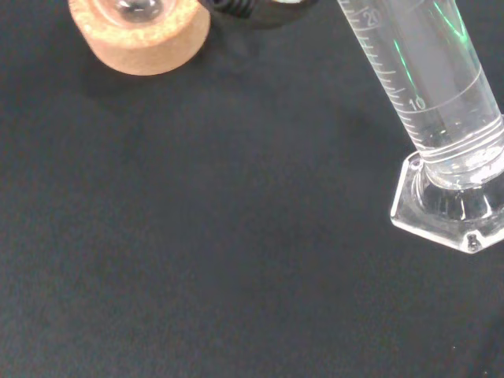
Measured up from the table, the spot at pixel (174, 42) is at 2.1 centimetres.
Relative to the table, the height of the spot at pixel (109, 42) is 2.8 centimetres.
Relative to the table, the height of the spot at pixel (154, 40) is 2.7 centimetres.
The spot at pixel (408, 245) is 0.0 centimetres above the table.
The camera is 26.2 centimetres above the table.
